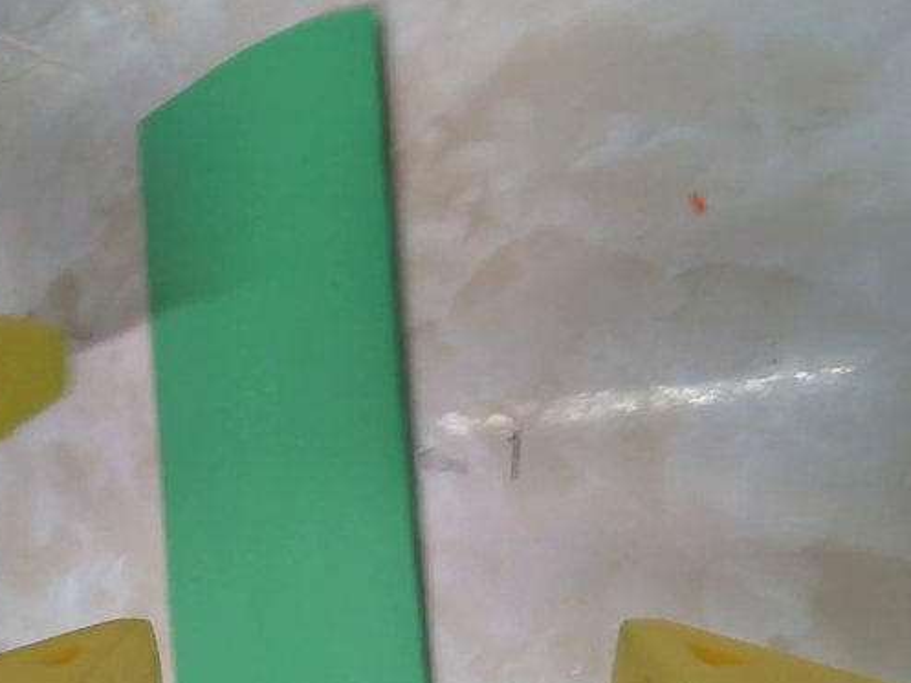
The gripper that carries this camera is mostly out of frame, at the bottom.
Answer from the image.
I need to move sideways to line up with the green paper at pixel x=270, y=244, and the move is 3.0 centimetres left.
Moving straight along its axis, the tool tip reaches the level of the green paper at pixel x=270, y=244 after 11.6 centimetres.
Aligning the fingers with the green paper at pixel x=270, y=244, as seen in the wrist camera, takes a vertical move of 2.3 centimetres up.
